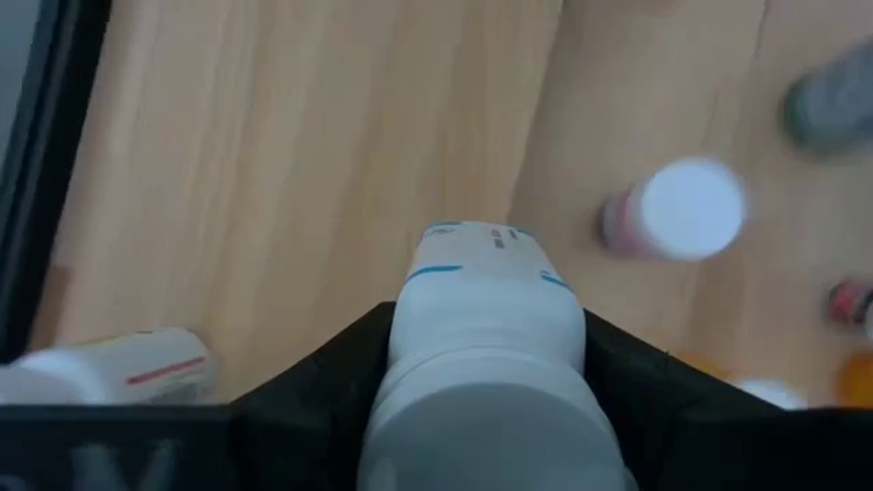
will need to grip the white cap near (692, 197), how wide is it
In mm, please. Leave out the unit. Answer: 39
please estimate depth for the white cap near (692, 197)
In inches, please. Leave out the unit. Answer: 6.7
